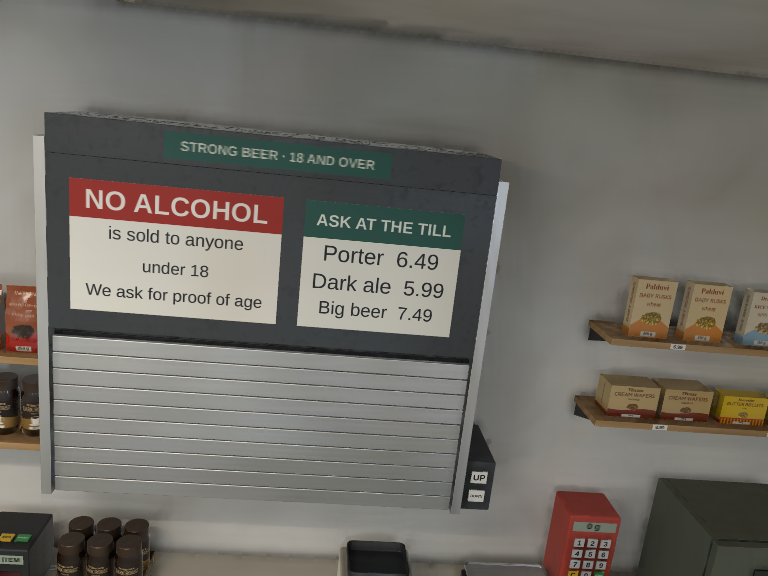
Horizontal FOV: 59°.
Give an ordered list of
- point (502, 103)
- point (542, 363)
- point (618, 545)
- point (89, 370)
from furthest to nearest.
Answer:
point (618, 545)
point (542, 363)
point (502, 103)
point (89, 370)

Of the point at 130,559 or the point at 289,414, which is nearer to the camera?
the point at 289,414

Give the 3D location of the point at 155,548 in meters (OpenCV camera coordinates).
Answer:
(-0.816, 0.930, 2.435)

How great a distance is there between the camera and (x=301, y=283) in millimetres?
1905

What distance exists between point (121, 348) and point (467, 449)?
1059mm

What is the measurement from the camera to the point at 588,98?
2139 mm

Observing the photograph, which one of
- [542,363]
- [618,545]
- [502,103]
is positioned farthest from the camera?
[618,545]

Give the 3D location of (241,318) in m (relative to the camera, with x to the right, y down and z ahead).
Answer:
(-0.401, 0.086, 1.918)

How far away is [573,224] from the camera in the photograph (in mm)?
2241

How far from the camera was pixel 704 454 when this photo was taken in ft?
8.215

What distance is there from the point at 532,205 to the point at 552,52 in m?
0.472

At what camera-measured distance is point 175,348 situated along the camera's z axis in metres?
1.943

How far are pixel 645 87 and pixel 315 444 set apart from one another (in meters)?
1.510

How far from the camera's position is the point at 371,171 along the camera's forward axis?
1.840m

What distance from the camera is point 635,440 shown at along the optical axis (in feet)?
8.095

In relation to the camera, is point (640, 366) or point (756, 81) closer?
point (756, 81)

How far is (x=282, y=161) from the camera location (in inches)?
71.47

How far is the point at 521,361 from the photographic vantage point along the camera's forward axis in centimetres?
235.4

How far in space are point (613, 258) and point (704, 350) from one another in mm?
406

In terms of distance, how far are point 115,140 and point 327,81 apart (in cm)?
65.1

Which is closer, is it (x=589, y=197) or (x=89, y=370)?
(x=89, y=370)

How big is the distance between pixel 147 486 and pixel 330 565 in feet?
2.525

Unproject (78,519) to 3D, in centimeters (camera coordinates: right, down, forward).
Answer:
(-101.4, 76.8, 226.1)
